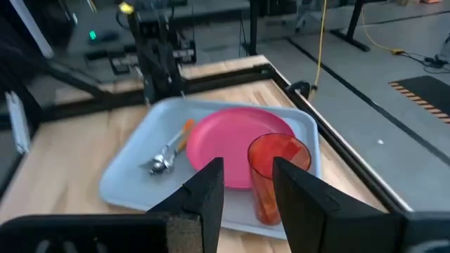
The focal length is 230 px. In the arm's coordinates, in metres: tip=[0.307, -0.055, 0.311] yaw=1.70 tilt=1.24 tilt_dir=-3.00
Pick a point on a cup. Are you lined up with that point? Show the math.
Cup: at (263, 187)
Spot straight below the gripper: below the image
Offset right in the image: about 0.033 m
Offset up in the image: about 0.129 m
Image right, in the arm's axes = (cos(yaw), sin(yaw)) = (cos(1.70), sin(1.70)) = (-0.129, 0.992)
Image up, in the arm's axes = (-sin(yaw), cos(yaw)) = (-0.992, -0.129)
Move = offset right * image right + offset up * image up = 0.033 * (-0.129, 0.992) + 0.129 * (-0.992, -0.129) = (-0.132, 0.016) m
Target = tip + move = (0.307, -0.055) + (-0.132, 0.016) = (0.175, -0.039) m
Length of the move = sqrt((-0.132)^2 + 0.016^2) = 0.133 m
Lined up (within 0.02 m)? 0.133 >= 0.02, so no
